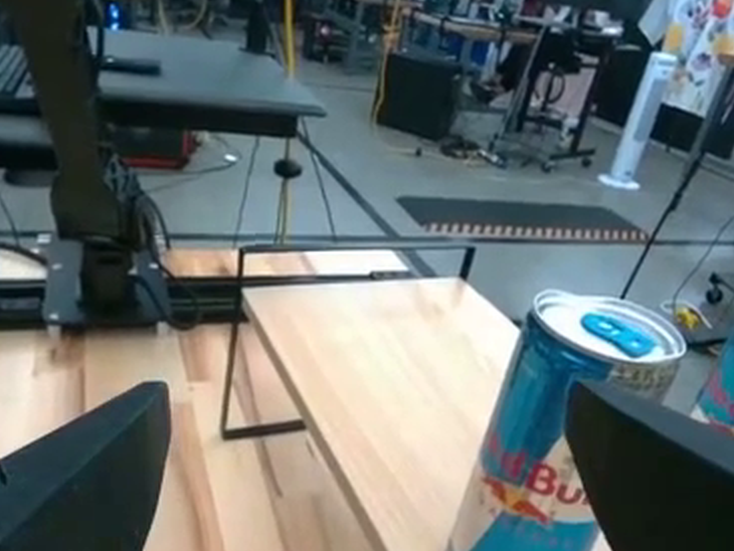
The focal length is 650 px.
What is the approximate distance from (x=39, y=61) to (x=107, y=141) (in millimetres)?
103

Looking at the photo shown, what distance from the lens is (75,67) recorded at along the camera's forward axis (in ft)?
1.541

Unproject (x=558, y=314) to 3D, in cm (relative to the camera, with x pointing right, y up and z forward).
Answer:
(6.7, -1.4, 23.7)

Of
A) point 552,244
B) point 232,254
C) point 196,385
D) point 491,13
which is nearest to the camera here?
point 196,385

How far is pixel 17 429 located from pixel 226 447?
6.72 inches

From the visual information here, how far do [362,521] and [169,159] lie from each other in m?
3.364

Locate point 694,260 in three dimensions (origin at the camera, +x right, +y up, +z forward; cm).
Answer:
(169.4, 7.6, 353.7)

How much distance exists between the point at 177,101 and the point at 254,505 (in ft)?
2.379

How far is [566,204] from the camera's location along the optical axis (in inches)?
156.88

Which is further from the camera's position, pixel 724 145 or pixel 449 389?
pixel 724 145

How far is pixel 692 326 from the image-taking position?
2816 mm

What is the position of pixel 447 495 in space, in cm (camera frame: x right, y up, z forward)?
(4.0, -11.2, 33.4)

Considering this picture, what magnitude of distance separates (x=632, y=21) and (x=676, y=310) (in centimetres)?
238.4

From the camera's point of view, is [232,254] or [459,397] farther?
[232,254]

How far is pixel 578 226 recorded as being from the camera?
3.690 m

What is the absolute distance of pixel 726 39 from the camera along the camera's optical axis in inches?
187.70

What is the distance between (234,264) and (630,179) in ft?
14.195

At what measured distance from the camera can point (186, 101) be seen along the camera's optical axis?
1021 mm

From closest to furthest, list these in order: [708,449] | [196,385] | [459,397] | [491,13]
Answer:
1. [708,449]
2. [459,397]
3. [196,385]
4. [491,13]

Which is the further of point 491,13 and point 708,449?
point 491,13

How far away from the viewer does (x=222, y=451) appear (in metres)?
0.534

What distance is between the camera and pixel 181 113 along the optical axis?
1030 millimetres

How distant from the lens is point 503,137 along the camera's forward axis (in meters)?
4.825
